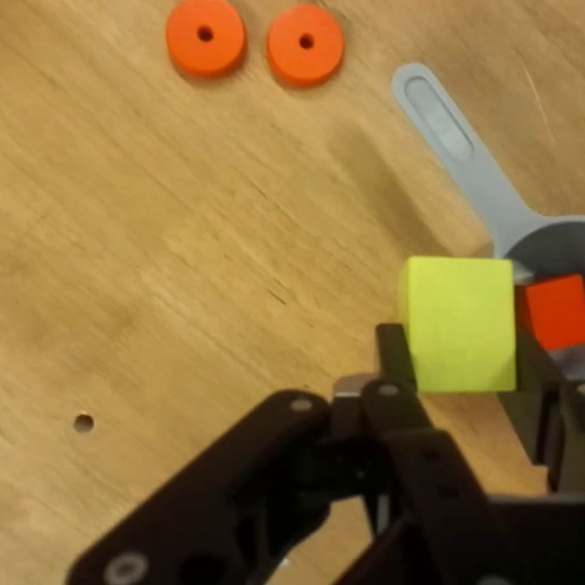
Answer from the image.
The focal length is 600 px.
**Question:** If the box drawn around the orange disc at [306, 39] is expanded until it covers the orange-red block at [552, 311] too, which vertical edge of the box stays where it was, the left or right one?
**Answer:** left

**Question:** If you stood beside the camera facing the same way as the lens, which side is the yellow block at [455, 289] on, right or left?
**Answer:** right

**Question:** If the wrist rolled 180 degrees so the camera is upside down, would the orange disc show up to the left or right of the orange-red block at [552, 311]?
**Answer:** right

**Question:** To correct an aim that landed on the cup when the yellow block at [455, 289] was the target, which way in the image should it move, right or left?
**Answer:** left

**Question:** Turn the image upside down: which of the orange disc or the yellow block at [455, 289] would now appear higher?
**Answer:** the yellow block

